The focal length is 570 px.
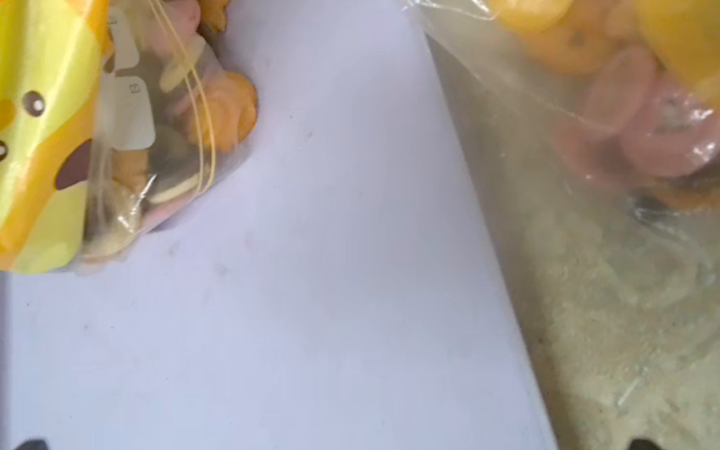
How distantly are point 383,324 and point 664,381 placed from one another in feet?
0.30

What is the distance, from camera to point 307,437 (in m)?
0.23

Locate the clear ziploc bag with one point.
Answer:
[0, 63]

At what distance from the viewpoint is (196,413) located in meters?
0.25

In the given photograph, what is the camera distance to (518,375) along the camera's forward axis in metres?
0.20

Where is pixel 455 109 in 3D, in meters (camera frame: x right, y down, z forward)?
(0.038, -0.044, 0.228)

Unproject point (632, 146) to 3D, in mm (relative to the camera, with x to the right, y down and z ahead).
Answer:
(79, -22, 169)

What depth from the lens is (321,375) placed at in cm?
22.9

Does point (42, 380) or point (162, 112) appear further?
point (42, 380)

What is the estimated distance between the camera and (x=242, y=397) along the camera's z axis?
243 millimetres

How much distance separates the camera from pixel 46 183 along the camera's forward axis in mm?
168

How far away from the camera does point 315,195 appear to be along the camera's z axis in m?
0.24

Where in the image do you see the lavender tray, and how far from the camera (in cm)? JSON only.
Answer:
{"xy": [272, 302], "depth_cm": 24.4}

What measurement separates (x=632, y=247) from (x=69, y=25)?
0.606 feet

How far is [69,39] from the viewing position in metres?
0.15

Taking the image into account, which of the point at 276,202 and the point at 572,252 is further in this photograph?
the point at 276,202

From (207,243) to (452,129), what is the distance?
0.12 m

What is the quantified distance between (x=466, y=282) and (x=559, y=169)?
0.165 ft
